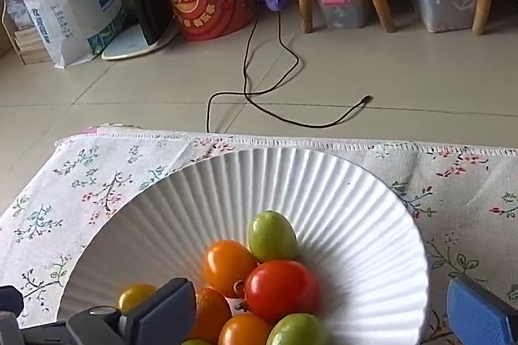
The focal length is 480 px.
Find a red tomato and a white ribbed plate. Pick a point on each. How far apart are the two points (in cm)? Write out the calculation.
Red tomato: pixel (280, 289), depth: about 23.7 cm
White ribbed plate: pixel (359, 239), depth: about 26.3 cm
Gap in the image plane: about 4.7 cm
Depth gap = 26.3 - 23.7 = 2.6 cm
Total distance = sqrt(gap in the image plane^2 + depth gap^2) = sqrt(4.7^2 + 2.6^2) = 5.4 cm
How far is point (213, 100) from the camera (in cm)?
109.7
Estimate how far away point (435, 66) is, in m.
1.028
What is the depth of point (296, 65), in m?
1.108
